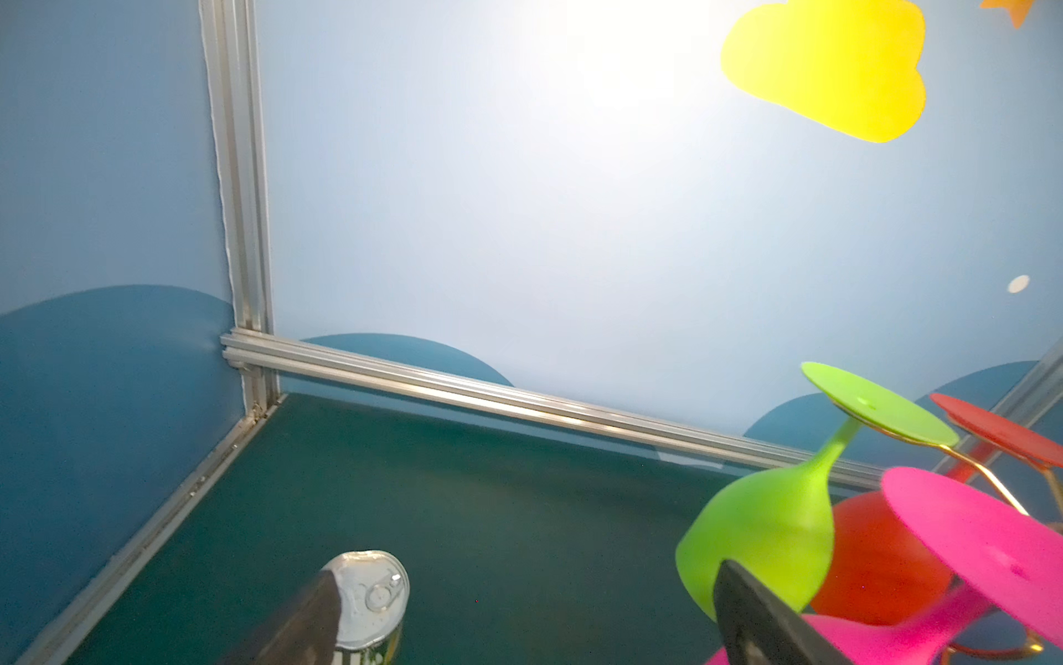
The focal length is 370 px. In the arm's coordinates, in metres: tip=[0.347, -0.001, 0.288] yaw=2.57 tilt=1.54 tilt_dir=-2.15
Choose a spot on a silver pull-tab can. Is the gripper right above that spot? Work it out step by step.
Silver pull-tab can: at (370, 592)
Spot straight below the gripper: below the image
Offset right in the image ≈ -0.063 m
Offset up in the image ≈ 0.125 m
Image right, in the arm's axes = (cos(yaw), sin(yaw)) = (cos(2.57), sin(2.57)) = (-0.841, 0.541)
Image up, in the arm's axes = (-sin(yaw), cos(yaw)) = (-0.541, -0.841)
Move = offset right × image right + offset up × image up = -0.063 × (-0.841, 0.541) + 0.125 × (-0.541, -0.841) = (-0.015, -0.139) m
Goal = tip + move = (0.347, -0.001) + (-0.015, -0.139) = (0.332, -0.140) m
Length of the move = √((-0.015)² + (-0.139)²) = 0.140 m
Lined up (within 0.02 m)? 0.140 ≥ 0.02, so no
